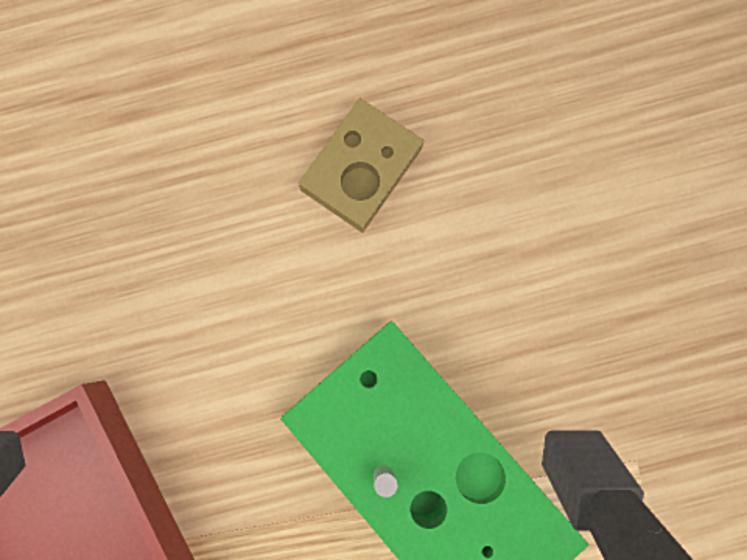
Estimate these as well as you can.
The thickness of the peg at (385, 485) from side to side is 1.4 cm.
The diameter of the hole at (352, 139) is 1.2 cm.
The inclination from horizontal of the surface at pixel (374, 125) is 0°.
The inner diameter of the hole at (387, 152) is 0.9 cm.
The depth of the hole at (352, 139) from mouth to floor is 0.9 cm.
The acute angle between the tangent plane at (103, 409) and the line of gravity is 1°.
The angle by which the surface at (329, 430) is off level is 0°.
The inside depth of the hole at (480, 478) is 1.1 cm.
